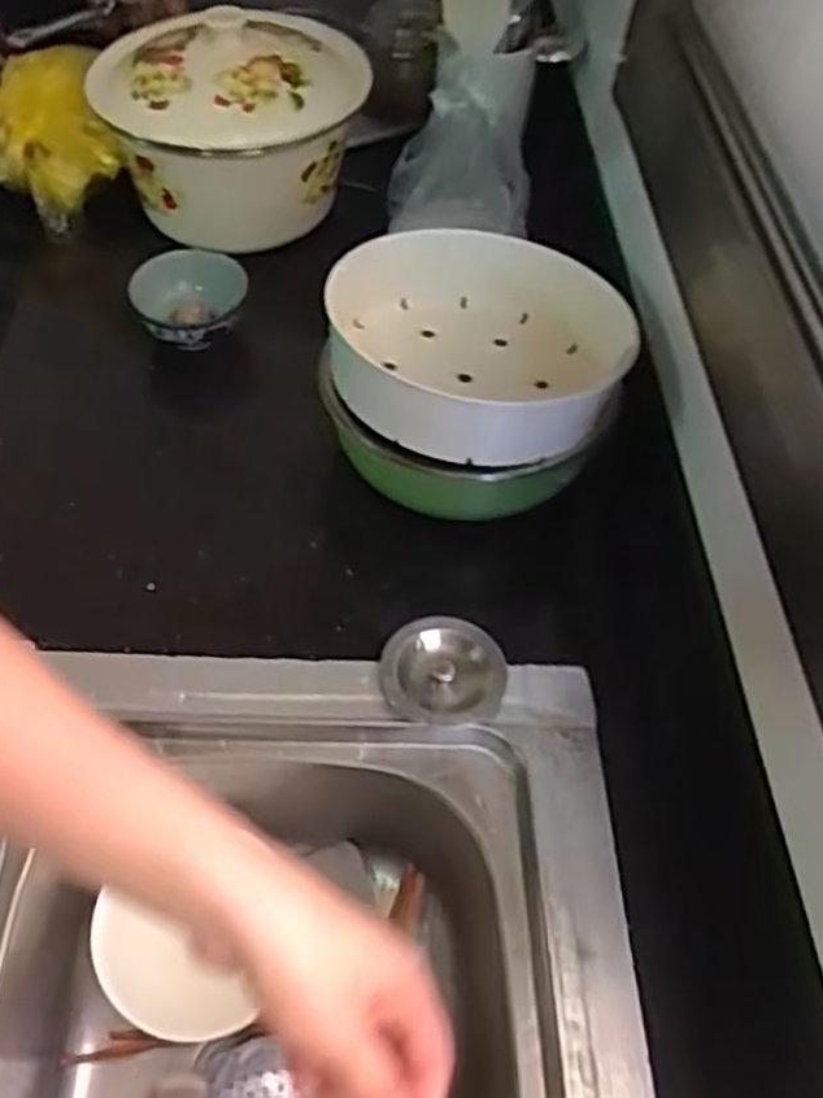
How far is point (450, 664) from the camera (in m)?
0.622
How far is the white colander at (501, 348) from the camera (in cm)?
69.2
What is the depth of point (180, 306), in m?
0.802
